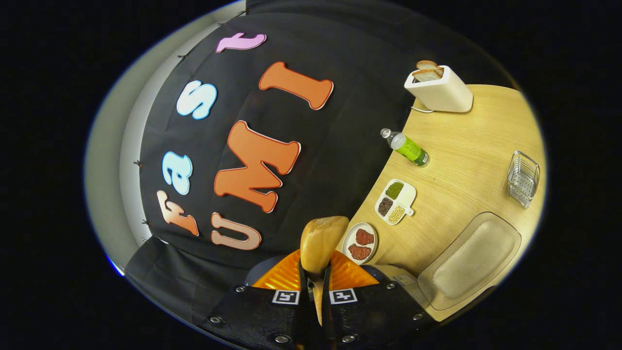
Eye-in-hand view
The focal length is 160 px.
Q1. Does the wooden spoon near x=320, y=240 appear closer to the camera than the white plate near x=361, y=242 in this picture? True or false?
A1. true

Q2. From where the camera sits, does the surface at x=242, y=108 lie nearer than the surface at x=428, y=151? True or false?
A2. false

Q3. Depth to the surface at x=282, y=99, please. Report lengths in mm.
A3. Approximately 551 mm.

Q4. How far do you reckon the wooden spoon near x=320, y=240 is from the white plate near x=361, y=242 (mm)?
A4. approx 584 mm

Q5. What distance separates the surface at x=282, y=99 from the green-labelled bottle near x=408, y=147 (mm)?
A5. Looks like 510 mm.

